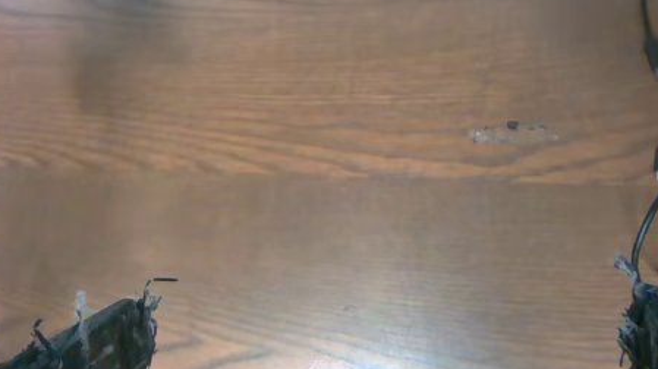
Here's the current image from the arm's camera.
How much approach distance remains between the fingertips and the small plug at (654, 47)? (in mm) 365mm
need to line the fingers up with the small plug at (654, 47), which way, left or right? Right
